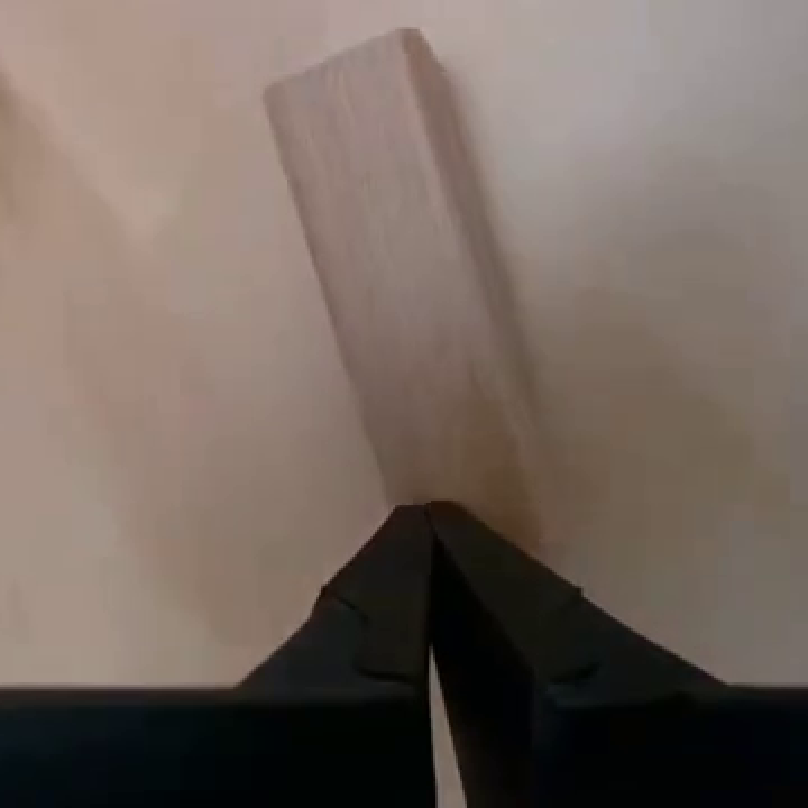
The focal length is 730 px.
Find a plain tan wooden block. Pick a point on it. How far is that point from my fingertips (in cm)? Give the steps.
Where the fingertips would meet: at (433, 531), depth ≈ 10.9 cm
Plain tan wooden block: at (362, 113), depth ≈ 9.8 cm
Forward = object depth - fingertip depth = 9.8 - 10.9 = -1.1 cm
Right of the fingertips ≈ -1.1 cm
Down from the fingertips ≈ -5.8 cm
Straight-line distance = sqrt(forward^2 + right^2 + down^2) = sqrt((-1.1)^2 + (-1.1)^2 + (-5.8)^2) = 6.0 cm
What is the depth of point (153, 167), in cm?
11.9
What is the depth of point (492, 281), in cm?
10.5
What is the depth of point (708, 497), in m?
0.10
